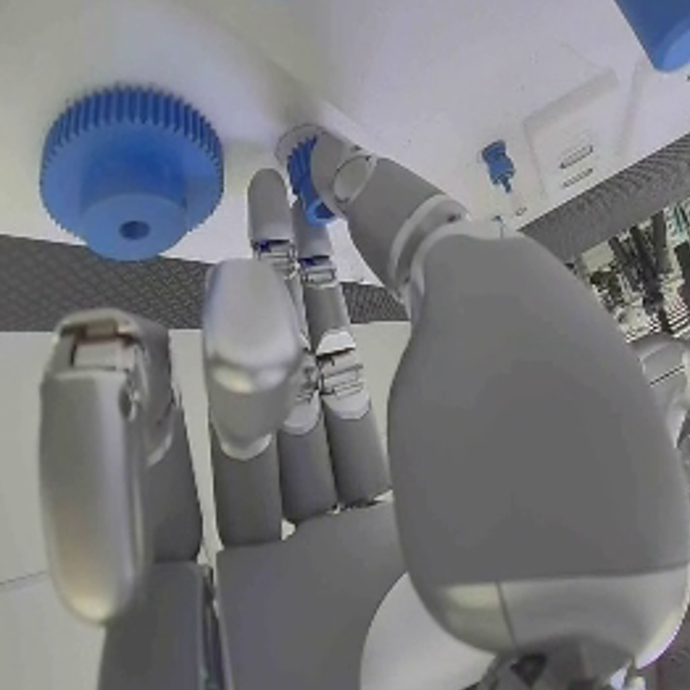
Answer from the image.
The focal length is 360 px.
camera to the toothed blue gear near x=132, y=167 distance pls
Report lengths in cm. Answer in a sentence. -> The depth of the toothed blue gear near x=132, y=167 is 9.0 cm.
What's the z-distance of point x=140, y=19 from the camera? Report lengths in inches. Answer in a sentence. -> Relative to the camera, point x=140, y=19 sits at a depth of 2.5 in.
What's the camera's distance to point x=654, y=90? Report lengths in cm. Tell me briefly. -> The distance between the lens and point x=654, y=90 is 12.8 cm.
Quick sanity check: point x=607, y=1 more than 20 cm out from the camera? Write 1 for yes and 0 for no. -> 0
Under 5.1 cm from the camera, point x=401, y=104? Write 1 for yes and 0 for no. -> 0
